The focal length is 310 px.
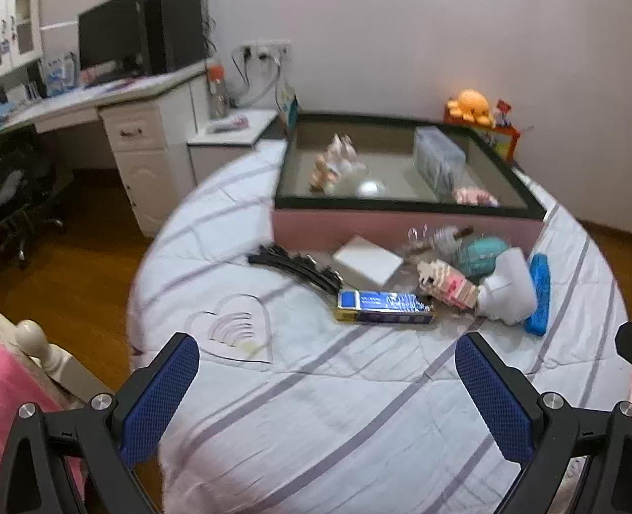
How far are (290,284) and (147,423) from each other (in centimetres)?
19.3

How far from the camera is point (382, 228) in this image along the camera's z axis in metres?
0.273

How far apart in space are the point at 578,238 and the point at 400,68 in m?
1.180

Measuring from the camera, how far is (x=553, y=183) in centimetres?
136.3

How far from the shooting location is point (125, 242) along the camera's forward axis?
134.6cm

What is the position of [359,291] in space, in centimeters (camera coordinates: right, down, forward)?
(3.4, 2.7, 23.8)

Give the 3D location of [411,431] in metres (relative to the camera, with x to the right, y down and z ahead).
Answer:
(0.059, 0.111, 0.169)

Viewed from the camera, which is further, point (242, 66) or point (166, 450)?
point (242, 66)

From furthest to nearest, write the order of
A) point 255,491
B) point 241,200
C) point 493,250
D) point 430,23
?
point 430,23 → point 241,200 → point 493,250 → point 255,491

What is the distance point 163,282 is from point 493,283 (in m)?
0.281

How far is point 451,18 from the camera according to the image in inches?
37.43

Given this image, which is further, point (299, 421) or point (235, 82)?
point (235, 82)

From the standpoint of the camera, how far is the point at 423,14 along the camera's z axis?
969 millimetres

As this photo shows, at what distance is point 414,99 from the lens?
1.251 meters

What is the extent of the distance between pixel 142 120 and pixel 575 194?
225.8 cm

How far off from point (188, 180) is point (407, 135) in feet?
3.503

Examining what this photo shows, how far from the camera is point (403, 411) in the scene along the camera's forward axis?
0.589ft

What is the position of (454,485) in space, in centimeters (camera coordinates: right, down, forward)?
(8.4, 14.2, 13.8)

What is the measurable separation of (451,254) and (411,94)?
1.280m

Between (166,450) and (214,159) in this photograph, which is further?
(214,159)

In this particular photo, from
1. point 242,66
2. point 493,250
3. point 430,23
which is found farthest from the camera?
point 242,66

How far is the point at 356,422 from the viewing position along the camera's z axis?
0.576 ft

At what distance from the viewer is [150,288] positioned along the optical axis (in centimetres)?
25.1
